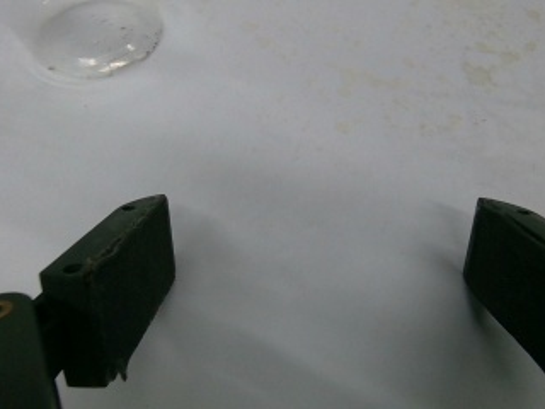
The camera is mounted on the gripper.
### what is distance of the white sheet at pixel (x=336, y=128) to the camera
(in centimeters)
12.3

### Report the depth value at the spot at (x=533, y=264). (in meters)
0.068

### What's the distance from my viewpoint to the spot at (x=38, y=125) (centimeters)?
12.5

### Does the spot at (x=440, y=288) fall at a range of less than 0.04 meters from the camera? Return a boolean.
False

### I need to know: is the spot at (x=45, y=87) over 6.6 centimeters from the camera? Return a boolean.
True

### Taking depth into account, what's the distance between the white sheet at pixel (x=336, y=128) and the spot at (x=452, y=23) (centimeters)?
7.6

